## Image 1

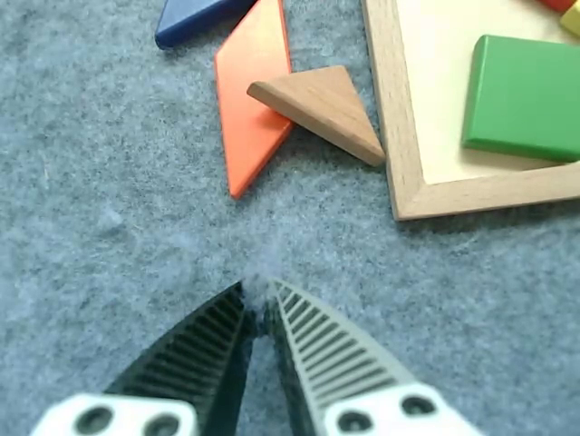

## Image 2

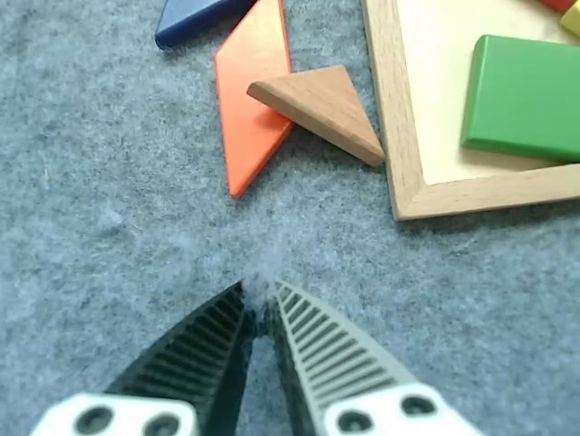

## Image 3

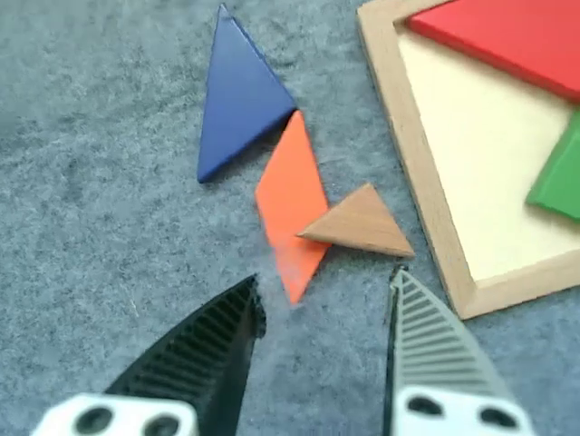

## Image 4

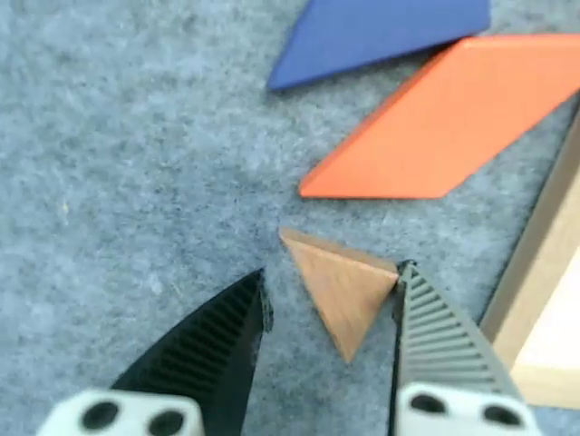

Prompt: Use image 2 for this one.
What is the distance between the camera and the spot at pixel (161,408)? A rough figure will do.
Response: 7 centimetres

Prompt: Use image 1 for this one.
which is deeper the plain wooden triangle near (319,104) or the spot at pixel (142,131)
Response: the spot at pixel (142,131)

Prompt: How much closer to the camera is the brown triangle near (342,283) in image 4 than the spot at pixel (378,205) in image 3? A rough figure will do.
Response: 4 centimetres

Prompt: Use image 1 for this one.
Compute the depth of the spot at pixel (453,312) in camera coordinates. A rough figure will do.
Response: 13 centimetres

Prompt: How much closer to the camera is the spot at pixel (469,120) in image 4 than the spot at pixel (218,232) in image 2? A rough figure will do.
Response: 5 centimetres

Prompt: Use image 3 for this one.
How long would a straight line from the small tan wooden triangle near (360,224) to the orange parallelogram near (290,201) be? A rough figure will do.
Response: 3 centimetres

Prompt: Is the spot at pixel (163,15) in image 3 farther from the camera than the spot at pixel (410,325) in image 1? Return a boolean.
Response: true

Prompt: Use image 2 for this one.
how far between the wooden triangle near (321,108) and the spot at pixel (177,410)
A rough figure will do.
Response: 9 centimetres

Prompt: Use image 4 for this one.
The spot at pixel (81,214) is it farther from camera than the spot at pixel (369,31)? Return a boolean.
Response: true

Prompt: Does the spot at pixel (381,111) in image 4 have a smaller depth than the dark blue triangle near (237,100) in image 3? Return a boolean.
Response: true

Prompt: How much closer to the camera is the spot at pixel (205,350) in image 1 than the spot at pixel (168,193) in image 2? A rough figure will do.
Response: 4 centimetres

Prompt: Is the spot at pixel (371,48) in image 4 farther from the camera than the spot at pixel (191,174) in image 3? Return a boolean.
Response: false

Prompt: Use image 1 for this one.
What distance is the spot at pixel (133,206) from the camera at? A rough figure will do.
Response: 14 centimetres

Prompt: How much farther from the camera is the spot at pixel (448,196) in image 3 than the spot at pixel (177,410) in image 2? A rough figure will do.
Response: 8 centimetres

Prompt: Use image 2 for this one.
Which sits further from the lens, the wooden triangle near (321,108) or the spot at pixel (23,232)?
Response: the spot at pixel (23,232)

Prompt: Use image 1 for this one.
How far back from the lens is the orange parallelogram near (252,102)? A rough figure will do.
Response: 13 centimetres

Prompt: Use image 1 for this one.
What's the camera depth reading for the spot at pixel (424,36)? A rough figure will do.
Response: 13 centimetres

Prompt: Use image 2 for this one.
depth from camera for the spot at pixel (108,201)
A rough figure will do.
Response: 14 centimetres

